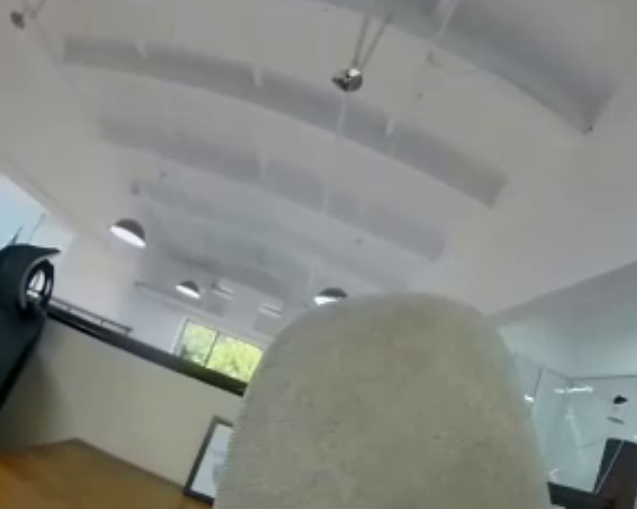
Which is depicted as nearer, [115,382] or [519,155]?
[115,382]

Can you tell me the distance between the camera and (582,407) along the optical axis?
2816 millimetres

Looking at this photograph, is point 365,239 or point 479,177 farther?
point 365,239

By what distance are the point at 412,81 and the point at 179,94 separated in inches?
99.99

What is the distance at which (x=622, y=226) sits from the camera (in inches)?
56.76

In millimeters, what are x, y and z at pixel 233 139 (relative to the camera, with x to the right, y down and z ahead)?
(-1015, -1394, 4203)

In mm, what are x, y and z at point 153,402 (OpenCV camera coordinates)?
(-423, 342, 757)

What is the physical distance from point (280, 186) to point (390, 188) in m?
1.46

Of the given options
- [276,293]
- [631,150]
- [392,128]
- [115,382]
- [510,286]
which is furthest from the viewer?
[276,293]

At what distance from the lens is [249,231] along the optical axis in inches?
218.23

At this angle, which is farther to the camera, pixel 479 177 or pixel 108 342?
pixel 479 177

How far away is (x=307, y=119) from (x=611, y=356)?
4.11m

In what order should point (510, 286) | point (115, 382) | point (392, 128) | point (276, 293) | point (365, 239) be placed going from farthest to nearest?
point (276, 293) → point (365, 239) → point (392, 128) → point (510, 286) → point (115, 382)

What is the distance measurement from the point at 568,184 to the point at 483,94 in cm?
95.6

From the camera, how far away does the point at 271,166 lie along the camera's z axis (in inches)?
171.72

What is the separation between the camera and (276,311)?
256.09 inches

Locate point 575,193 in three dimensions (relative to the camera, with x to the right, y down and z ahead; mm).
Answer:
(1725, -533, 2010)

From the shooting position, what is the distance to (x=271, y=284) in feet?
21.55

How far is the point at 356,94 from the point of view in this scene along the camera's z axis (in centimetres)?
319.4

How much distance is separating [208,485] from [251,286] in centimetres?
599.3

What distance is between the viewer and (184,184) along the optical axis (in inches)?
199.49

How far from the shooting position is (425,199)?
3.88 m

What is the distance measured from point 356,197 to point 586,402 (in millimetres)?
3680
